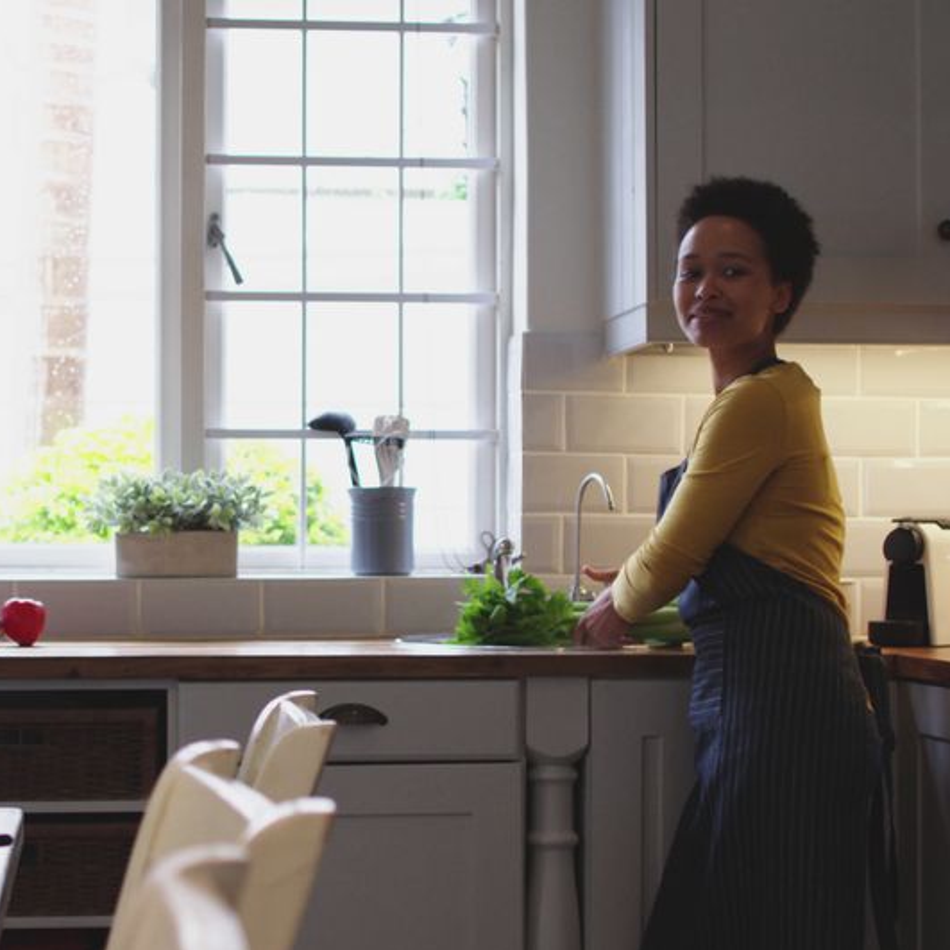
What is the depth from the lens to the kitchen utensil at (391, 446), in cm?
365.0
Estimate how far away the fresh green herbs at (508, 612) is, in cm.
321.1
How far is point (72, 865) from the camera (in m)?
3.029
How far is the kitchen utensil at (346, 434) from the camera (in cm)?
365.6
